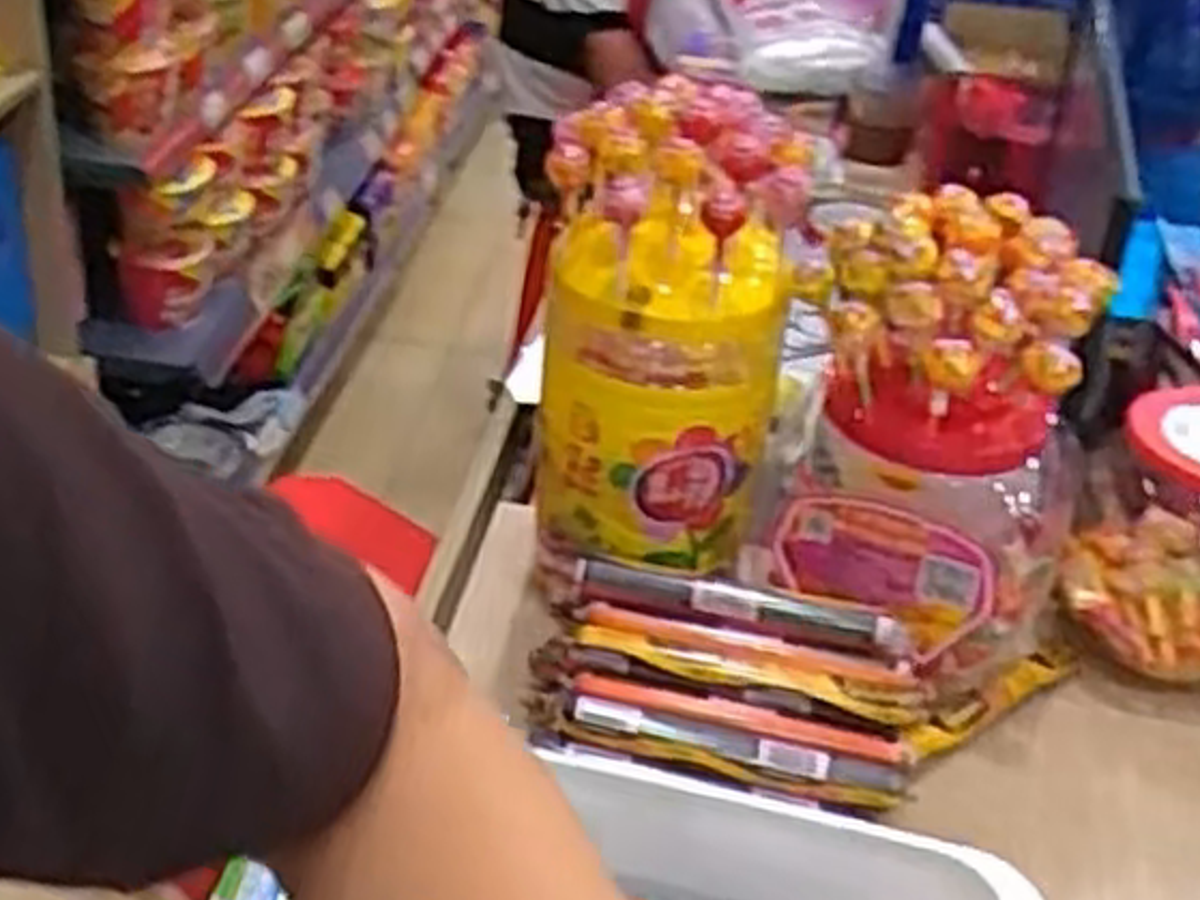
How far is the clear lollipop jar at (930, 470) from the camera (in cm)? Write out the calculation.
Opposite edges: (1047, 215), (927, 680)
True span ≈ 26.5 cm
Apparent span = √((1047 - 927)² + (680 - 215)²) = 480 px
Focal length ≈ 1460 px
Distance from the camera = focal length · true span / apparent span = 1460 · 26.5 / 480 = 80.6 cm
